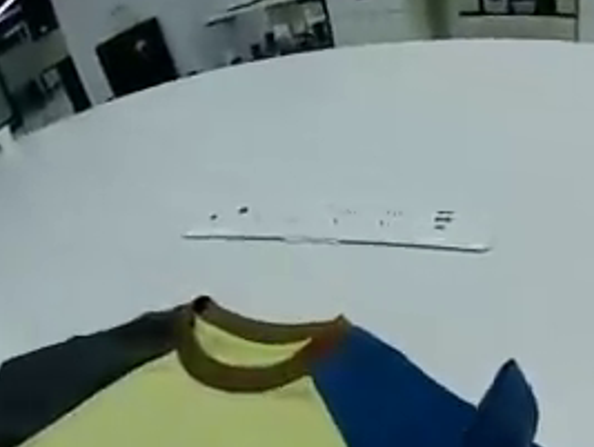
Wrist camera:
Relative to the camera, is the thin white strip at <339, 225> nearer than point <196, 10>?
Yes.
What is the depth value of point <25, 379>, in centimeters?
36.6 cm.
Which has the larger depth value, point <466, 165> or point <379, 356>?
Point <466, 165>.
What is the distance between the camera and point <239, 138>, in centimeters?
64.9 cm.
Estimate the camera's range to point <94, 301>. Use centimeters.
44.3 cm.
